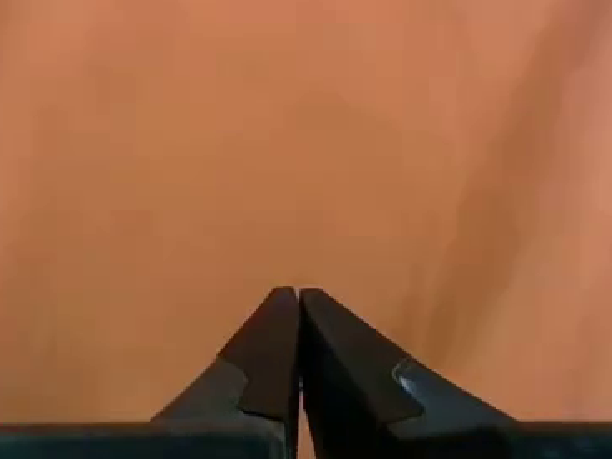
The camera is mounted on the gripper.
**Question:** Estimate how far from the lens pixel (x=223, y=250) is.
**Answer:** 13.8 cm

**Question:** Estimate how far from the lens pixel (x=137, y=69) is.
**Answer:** 13.8 cm

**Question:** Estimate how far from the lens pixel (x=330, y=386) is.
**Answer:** 8.1 cm

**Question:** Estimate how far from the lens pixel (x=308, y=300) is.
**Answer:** 9.9 cm

